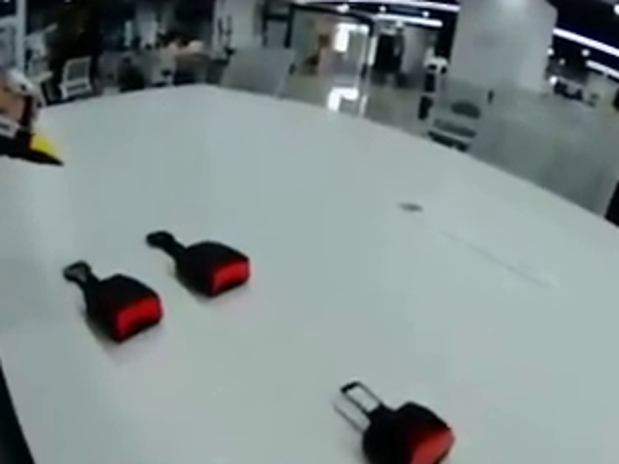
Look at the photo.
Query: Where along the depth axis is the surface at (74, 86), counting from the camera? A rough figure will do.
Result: It's about 4.8 meters away.
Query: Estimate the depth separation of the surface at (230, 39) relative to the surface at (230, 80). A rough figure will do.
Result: Something like 3.6 meters.
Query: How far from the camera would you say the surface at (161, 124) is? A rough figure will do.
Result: Roughly 1.1 meters.
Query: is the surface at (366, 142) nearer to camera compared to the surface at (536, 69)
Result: yes
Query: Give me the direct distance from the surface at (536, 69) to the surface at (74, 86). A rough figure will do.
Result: The distance is about 5.8 meters.
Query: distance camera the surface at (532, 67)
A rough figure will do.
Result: The surface at (532, 67) sits about 4.7 meters away.
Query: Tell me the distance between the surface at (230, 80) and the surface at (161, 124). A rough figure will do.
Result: Around 1.1 meters, point to point.
